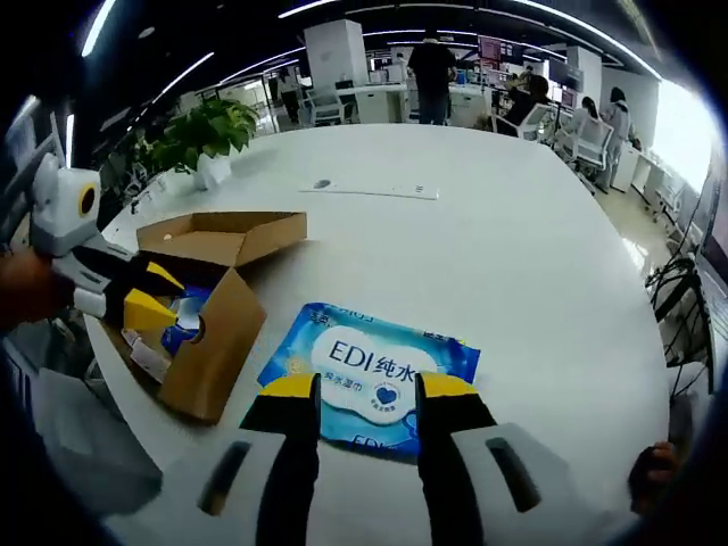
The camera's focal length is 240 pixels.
In the real scene, the surface at 258,145 and the surface at 305,75 are separated by 524 centimeters, point to point.
Of the surface at 424,344 and the surface at 400,67, nearest the camera position is the surface at 424,344.
The distance from the camera to the surface at 413,349 is 20 centimeters.
The distance of the surface at 527,366 from the surface at 400,67 is about 580 centimeters.
